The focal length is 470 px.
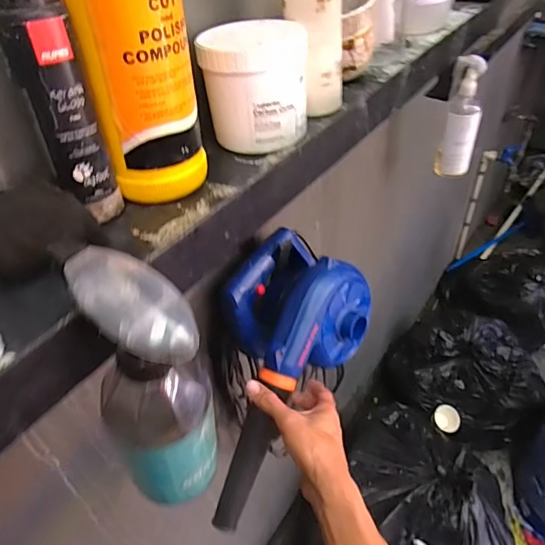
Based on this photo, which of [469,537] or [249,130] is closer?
[249,130]

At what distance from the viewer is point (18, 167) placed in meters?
0.361

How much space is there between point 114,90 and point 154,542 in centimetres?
73.8

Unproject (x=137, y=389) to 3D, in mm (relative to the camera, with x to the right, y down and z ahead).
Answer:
(-78, 67, 270)

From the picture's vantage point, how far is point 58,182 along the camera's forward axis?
0.338m

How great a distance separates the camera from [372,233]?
3.569 ft

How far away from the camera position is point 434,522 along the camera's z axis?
1.177 m

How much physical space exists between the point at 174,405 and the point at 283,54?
1.008 ft

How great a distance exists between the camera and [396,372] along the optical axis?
1613mm

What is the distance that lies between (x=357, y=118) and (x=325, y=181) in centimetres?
34.2

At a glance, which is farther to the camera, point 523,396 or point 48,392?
point 523,396

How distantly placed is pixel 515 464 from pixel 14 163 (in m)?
1.699

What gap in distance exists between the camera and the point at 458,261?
81.65 inches

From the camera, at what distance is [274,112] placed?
424 mm

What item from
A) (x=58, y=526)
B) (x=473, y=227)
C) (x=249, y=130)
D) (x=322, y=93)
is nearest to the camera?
(x=249, y=130)

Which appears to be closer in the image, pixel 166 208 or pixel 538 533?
pixel 166 208

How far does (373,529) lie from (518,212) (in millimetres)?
2240

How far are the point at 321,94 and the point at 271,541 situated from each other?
1273 millimetres

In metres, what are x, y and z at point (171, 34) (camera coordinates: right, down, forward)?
(-0.070, -0.164, 0.323)

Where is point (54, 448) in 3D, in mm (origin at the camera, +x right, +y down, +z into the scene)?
(-234, 188, 501)

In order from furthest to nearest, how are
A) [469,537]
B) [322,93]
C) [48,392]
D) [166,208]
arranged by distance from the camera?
[469,537], [322,93], [166,208], [48,392]

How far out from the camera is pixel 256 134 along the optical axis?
0.433m

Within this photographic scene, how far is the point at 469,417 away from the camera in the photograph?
1.421 meters
